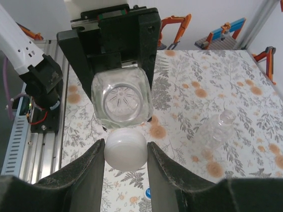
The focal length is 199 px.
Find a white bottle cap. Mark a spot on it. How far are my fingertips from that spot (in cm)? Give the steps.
Where the fingertips would meet: pixel (126, 145), depth ≈ 14.9 cm
White bottle cap: pixel (125, 148), depth ≈ 13.5 cm
Forward = object depth - fingertip depth = 13.5 - 14.9 = -1.4 cm
Right of the fingertips ≈ 0.0 cm
Down from the fingertips ≈ 0.0 cm
Straight-line distance = sqrt(forward^2 + right^2 + down^2) = sqrt((-1.4)^2 + 0.0^2 + 0.0^2) = 1.4 cm
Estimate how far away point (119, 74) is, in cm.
17.6
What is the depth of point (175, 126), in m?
0.565
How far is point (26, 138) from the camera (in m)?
0.509
